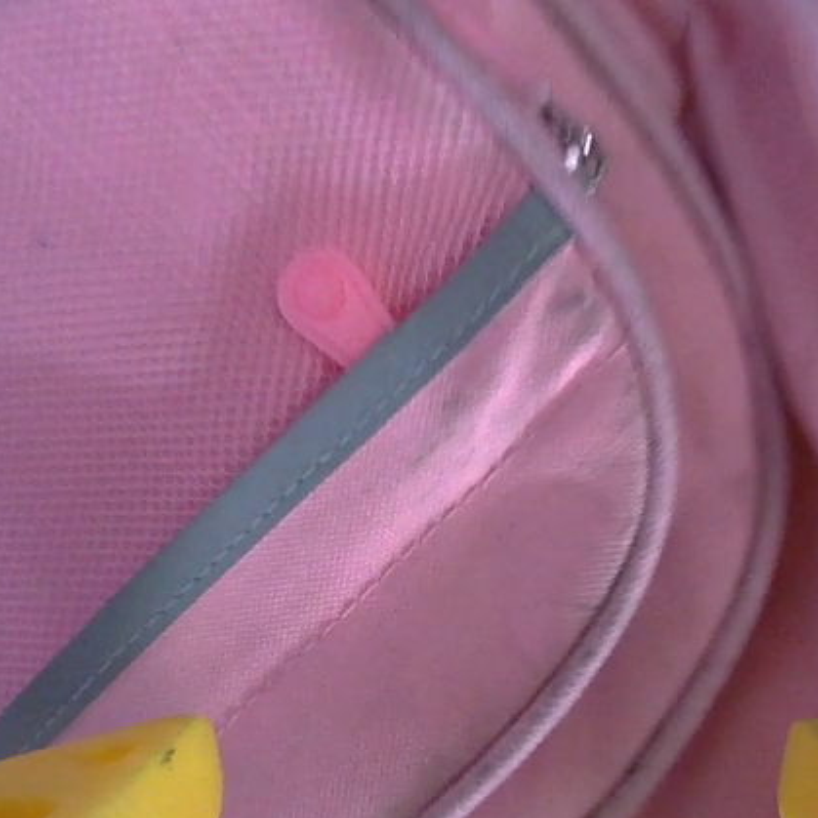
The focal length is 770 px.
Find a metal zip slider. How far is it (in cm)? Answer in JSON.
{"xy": [582, 155], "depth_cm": 11.7}
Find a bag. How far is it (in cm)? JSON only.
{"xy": [414, 391], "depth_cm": 11.5}
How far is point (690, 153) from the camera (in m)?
0.131
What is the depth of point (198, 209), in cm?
12.0
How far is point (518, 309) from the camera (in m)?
0.114
